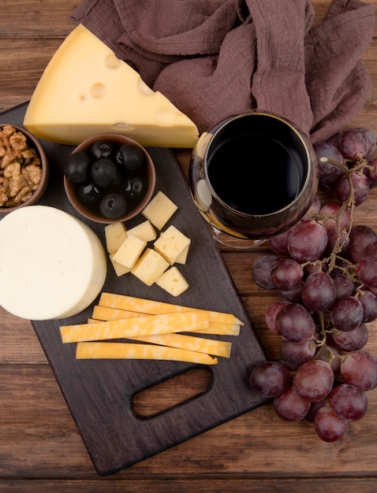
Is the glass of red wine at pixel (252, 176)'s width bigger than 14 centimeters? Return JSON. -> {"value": false}
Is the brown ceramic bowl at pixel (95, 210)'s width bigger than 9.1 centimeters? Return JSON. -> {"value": false}
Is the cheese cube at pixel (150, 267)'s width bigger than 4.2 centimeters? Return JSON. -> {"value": false}
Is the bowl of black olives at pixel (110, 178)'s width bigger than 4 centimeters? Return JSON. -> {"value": true}
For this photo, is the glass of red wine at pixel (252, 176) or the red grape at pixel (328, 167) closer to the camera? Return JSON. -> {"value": "glass of red wine"}
